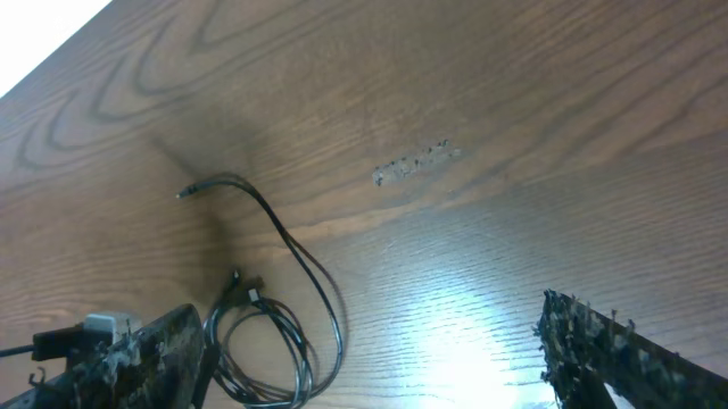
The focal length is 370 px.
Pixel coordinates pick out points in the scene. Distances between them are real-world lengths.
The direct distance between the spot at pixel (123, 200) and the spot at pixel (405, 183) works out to 15.1 inches.
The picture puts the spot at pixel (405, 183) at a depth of 13.0 inches.
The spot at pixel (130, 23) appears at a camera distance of 16.9 inches.
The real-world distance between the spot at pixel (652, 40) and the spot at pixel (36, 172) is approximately 29.5 inches.
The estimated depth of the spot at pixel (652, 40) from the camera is 9.7 inches.
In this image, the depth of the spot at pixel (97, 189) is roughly 19.7 inches.
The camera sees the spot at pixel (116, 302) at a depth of 20.5 inches.
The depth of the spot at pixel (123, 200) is 18.9 inches.
